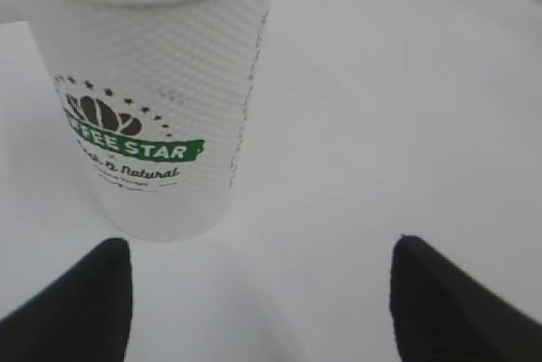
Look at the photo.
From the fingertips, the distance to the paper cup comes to 6 centimetres.
